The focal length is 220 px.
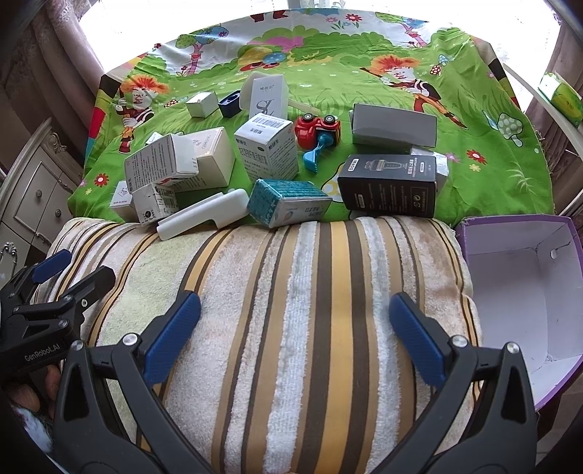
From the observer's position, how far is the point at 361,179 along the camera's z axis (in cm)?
17.3

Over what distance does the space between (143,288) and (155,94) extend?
511mm

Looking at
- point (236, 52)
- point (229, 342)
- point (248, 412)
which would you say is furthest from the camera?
point (236, 52)

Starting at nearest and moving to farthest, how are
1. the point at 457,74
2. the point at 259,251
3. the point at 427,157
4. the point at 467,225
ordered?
the point at 259,251, the point at 427,157, the point at 467,225, the point at 457,74

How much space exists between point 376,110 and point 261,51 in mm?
437

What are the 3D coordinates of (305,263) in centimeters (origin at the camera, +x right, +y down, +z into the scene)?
(0.5, 1.9, 11.6)

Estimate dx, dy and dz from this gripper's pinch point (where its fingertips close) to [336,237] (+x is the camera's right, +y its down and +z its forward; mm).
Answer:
(24, -30, 6)

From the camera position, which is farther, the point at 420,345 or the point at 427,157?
the point at 427,157

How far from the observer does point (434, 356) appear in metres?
0.058

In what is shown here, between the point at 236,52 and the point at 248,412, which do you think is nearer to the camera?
the point at 248,412

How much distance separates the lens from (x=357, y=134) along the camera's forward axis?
199 mm

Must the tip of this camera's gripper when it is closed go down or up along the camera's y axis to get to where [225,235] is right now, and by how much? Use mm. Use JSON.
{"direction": "up", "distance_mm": 31}

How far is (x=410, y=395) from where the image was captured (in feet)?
0.211

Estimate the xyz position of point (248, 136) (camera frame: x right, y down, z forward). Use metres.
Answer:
(-0.040, -0.078, 0.178)

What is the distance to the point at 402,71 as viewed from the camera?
0.353m

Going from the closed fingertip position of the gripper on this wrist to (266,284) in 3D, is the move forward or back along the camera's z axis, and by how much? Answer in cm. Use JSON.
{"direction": "back", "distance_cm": 2.2}

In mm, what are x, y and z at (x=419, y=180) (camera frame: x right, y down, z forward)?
(92, -34, 146)

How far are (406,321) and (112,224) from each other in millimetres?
282

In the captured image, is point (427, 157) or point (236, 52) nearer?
point (427, 157)

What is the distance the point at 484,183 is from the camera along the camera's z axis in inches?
7.90

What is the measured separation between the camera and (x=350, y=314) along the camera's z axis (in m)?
0.093

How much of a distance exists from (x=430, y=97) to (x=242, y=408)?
1.567 feet

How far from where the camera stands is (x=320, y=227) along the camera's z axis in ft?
0.498

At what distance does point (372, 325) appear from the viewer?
8.9 centimetres

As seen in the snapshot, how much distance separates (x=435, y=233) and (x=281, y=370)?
13.7cm

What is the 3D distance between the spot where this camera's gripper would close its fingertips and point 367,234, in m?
0.055

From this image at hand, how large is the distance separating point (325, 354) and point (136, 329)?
97mm
